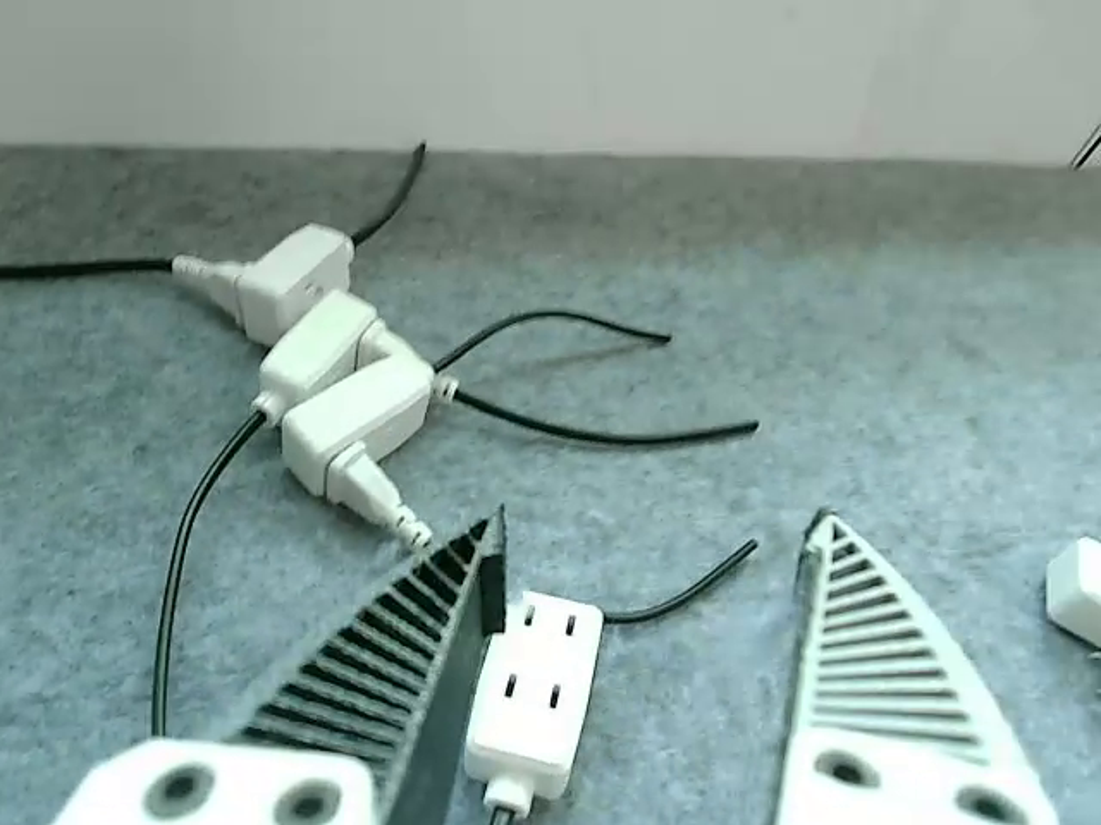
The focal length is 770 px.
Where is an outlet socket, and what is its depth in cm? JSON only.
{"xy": [530, 679], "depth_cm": 20.7}
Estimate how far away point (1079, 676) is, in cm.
26.3
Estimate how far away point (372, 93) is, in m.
0.41
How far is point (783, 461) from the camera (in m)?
0.31
